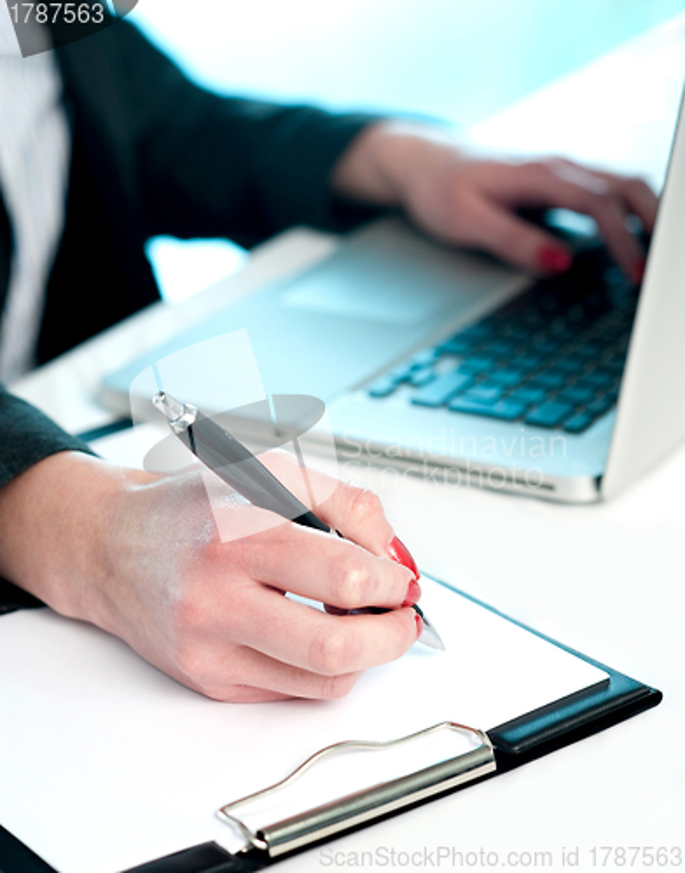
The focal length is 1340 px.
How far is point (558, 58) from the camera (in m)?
0.965
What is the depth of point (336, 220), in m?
1.053
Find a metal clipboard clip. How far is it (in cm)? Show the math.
Pixel: (360, 798)
Endpoints: (242, 833), (493, 749)
Size in the image = √((493 − 242)² + (833 − 749)²) = 265 px
Physical size ≈ 10.1 cm
Distance = focal length × physical size / size in the image = 1340 × 10.1 / 265 = 51.1 cm
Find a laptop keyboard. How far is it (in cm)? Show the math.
Pixel: (533, 355)
Endpoints: (373, 397), (635, 309)
Size in the image = √((635 − 373)² + (397 − 309)²) = 276 px
Physical size ≈ 16.3 cm
Distance = focal length × physical size / size in the image = 1340 × 16.3 / 276 = 79.1 cm
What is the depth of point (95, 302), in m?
1.009
